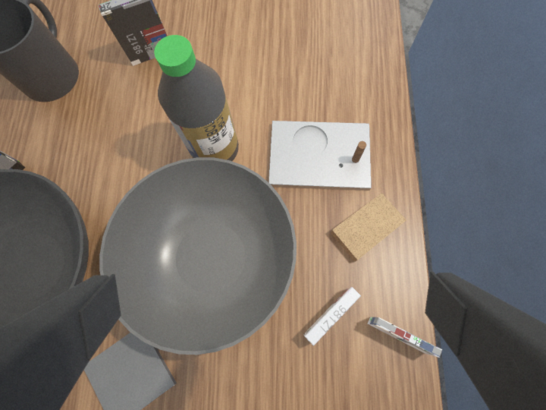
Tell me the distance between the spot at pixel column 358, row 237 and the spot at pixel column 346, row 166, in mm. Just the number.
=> 87
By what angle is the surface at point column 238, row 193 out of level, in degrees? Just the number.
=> 53
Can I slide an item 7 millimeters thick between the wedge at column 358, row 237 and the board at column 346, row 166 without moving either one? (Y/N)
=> Y
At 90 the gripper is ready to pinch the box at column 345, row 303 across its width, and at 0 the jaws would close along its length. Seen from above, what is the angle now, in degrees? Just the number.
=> 43
